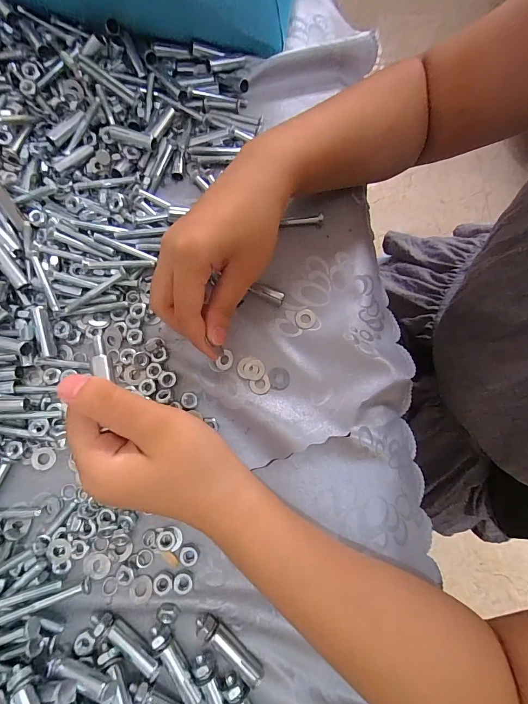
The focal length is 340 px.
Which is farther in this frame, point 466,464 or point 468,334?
point 466,464

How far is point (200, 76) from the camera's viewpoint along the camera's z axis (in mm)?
328

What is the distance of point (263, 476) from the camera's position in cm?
25.9

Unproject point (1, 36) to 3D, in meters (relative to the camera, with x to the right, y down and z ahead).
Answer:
(-0.224, -0.270, 0.293)

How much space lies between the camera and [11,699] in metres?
0.204

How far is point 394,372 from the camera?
10.87 inches

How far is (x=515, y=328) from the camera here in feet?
0.899

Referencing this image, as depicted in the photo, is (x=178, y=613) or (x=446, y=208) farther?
(x=446, y=208)

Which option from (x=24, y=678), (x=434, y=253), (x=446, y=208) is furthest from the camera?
(x=446, y=208)

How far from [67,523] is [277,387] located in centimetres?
18.0

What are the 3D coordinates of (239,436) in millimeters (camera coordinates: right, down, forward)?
(-19, 65, 263)

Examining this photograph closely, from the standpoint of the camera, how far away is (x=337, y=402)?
10.57 inches

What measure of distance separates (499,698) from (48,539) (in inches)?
11.21

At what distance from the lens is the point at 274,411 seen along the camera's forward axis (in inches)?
10.44

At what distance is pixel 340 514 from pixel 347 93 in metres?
0.326

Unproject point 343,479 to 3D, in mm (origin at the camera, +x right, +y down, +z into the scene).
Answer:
(60, 96, 259)

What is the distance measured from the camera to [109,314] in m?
0.280

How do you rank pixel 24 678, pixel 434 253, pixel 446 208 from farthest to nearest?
pixel 446 208 → pixel 434 253 → pixel 24 678

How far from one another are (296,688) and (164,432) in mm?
204

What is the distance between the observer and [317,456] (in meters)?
0.260

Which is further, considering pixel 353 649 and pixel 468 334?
pixel 468 334

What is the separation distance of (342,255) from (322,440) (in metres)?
0.158

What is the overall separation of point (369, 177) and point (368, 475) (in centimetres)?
25.0
